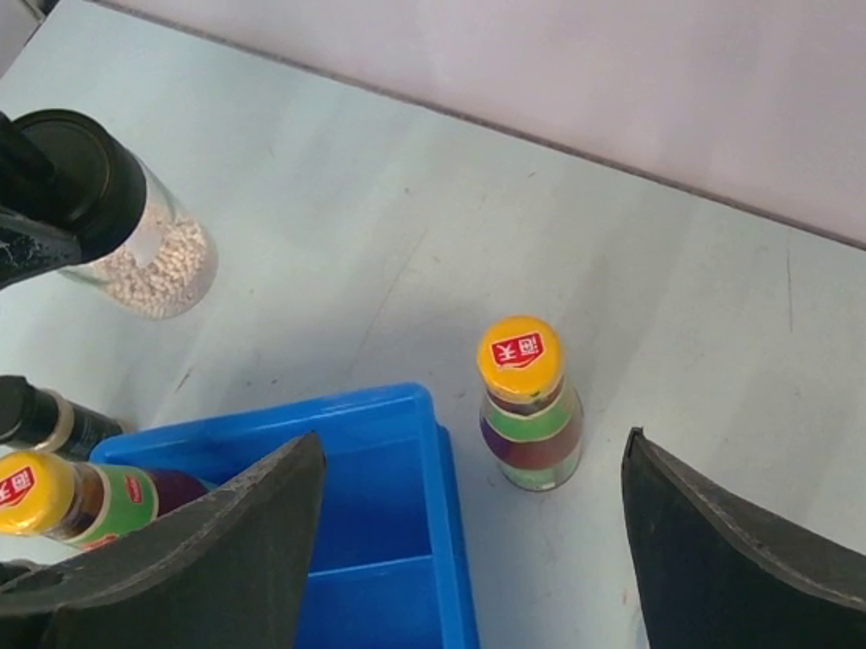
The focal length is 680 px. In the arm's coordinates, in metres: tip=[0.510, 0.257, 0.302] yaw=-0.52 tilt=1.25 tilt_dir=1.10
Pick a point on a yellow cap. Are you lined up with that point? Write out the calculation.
Yellow cap: pixel (29, 478)
Where the gripper would land, going straight down: (537, 563)
Offset right in the picture ≈ -0.185 m
Offset up in the picture ≈ 0.016 m
Picture right, in the arm's axes = (cos(yaw), sin(yaw)) = (cos(-0.52), sin(-0.52)) = (0.868, -0.497)
Picture up, in the arm's axes = (-sin(yaw), cos(yaw)) = (0.497, 0.868)
Move = offset right × picture right + offset up × picture up = -0.185 × (0.868, -0.497) + 0.016 × (0.497, 0.868) = (-0.153, 0.106) m
Target = tip + move = (0.510, 0.257) + (-0.153, 0.106) = (0.357, 0.363) m
Distance to move = √((-0.153)² + 0.106²) = 0.186 m
Lined up (within 0.02 m)? 0.186 ≥ 0.02, so no
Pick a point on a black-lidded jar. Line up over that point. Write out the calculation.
Black-lidded jar: pixel (24, 417)
Where the gripper would land, going straight down: (537, 563)
Offset right in the picture ≈ -0.275 m
Offset up in the picture ≈ 0.071 m
Picture right, in the arm's axes = (cos(yaw), sin(yaw)) = (cos(-0.52), sin(-0.52)) = (0.868, -0.497)
Picture up, in the arm's axes = (-sin(yaw), cos(yaw)) = (0.497, 0.868)
Move = offset right × picture right + offset up × picture up = -0.275 × (0.868, -0.497) + 0.071 × (0.497, 0.868) = (-0.203, 0.198) m
Target = tip + move = (0.510, 0.257) + (-0.203, 0.198) = (0.307, 0.455) m
Distance to move = √((-0.203)² + 0.198²) = 0.284 m
Lined up to begin with (within 0.02 m)? 0.284 ≥ 0.02, so no
